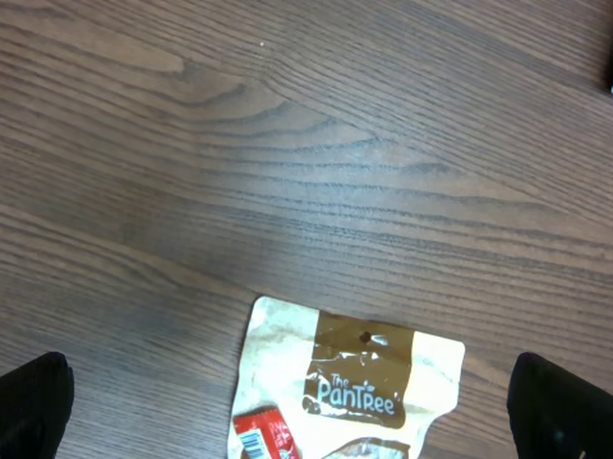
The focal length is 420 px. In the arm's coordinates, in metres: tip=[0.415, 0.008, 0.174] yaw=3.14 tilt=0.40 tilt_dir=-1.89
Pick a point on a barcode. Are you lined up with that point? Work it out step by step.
Barcode: at (252, 440)
Where the gripper would land: (247, 261)
Offset right in the image ≈ 0.002 m
Offset up in the image ≈ -0.114 m
Image right, in the arm's axes = (cos(yaw), sin(yaw)) = (cos(3.14), sin(3.14)) = (-1.000, 0.002)
Image up, in the arm's axes = (-sin(yaw), cos(yaw)) = (-0.002, -1.000)
Move = offset right × image right + offset up × image up = 0.002 × (-1.000, 0.002) + (-0.114) × (-0.002, -1.000) = (-0.002, 0.114) m
Target = tip + move = (0.415, 0.008) + (-0.002, 0.114) = (0.413, 0.122) m
Length of the move = √((-0.002)² + 0.114²) = 0.114 m
Lined up (within 0.02 m)? 0.114 ≥ 0.02, so no
